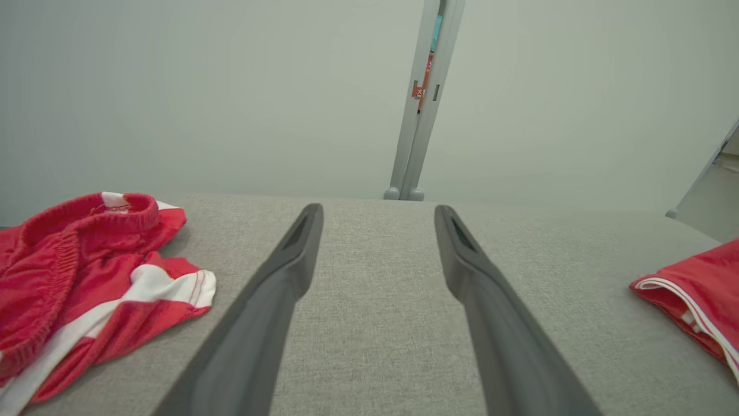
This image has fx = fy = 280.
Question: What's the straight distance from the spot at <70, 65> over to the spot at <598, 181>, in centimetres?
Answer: 129.4 cm

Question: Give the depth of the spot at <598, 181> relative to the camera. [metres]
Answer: 0.811 m

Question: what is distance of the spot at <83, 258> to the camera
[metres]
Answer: 0.182 m

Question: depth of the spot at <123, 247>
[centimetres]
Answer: 20.7 cm

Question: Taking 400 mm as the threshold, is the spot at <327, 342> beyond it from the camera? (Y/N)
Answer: N

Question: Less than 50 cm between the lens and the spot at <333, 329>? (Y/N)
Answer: Y

